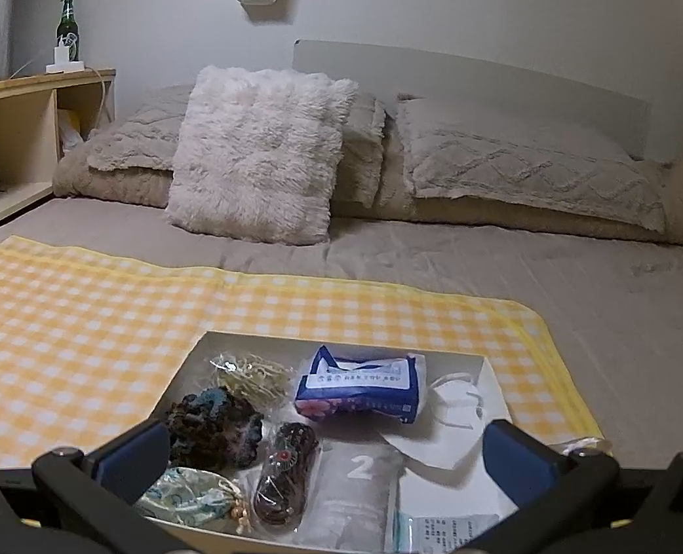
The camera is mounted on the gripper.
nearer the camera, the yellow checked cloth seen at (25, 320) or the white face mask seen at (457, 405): white face mask
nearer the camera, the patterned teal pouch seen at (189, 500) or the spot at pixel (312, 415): patterned teal pouch seen at (189, 500)
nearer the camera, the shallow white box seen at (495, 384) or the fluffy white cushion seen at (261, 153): shallow white box
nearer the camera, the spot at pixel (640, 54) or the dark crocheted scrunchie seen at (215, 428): dark crocheted scrunchie seen at (215, 428)
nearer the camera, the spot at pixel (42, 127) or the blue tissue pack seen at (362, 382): blue tissue pack seen at (362, 382)
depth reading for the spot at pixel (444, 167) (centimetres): 106.6
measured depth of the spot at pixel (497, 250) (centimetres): 97.1
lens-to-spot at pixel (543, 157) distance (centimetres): 109.5
